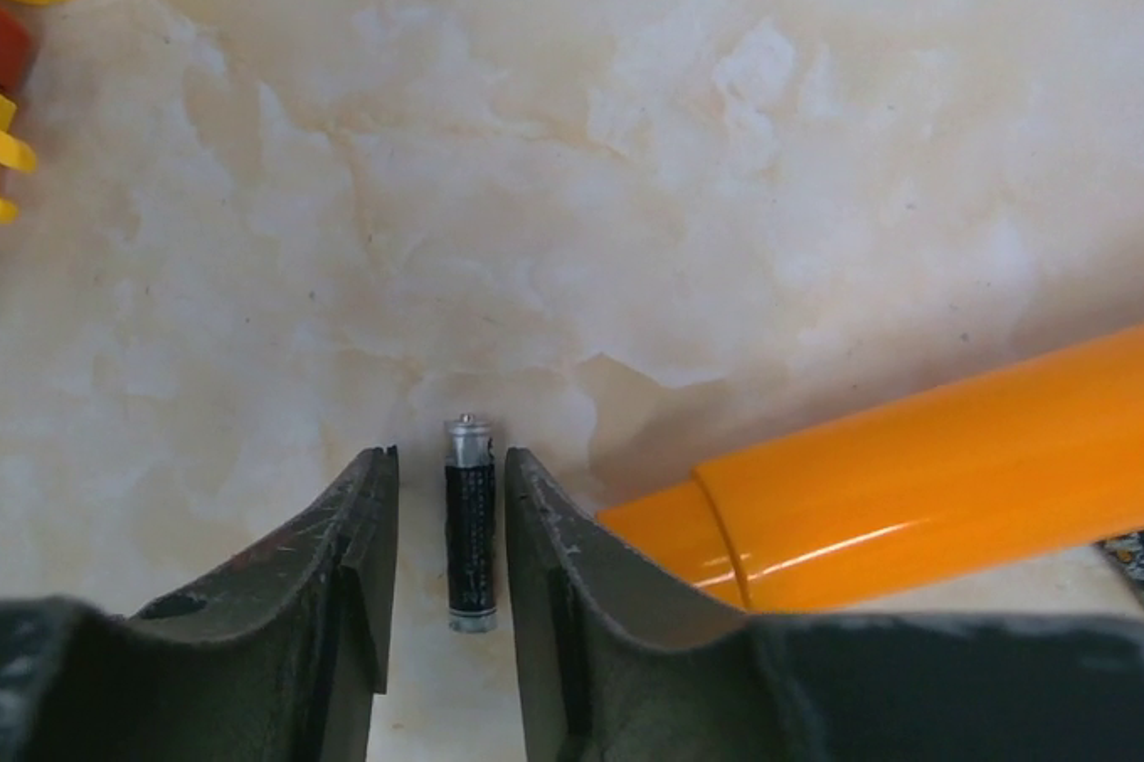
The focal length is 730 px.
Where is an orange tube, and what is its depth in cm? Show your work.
Pixel: (1013, 466)
Opposite edges: (885, 405), (938, 579)
Size in pixels = √((938 − 885)² + (579 − 405)²) = 182 px
Real size ≈ 3.0 cm
Depth = focal length × real size / size in pixels = 730 × 3.0 / 182 = 12.0 cm
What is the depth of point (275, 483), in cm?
15.5
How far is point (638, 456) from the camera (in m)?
0.15
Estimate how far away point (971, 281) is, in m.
0.15
